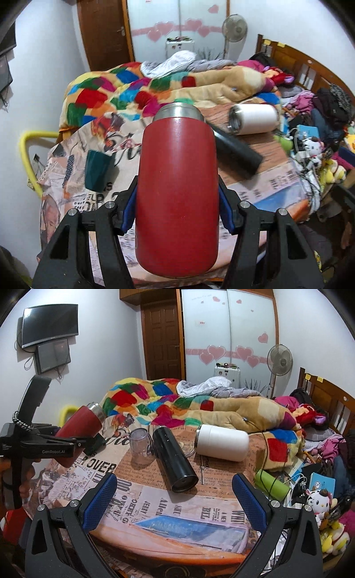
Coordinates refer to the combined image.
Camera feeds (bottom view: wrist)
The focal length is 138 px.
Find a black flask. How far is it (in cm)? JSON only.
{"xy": [174, 457], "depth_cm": 30.7}
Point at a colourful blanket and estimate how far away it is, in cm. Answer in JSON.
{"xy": [177, 404], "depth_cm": 85.1}
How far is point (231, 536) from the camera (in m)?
0.198
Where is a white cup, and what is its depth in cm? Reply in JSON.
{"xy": [221, 444], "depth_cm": 31.9}
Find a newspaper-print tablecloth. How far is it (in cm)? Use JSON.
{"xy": [177, 522], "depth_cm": 24.1}
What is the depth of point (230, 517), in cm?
23.2
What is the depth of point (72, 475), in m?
0.350
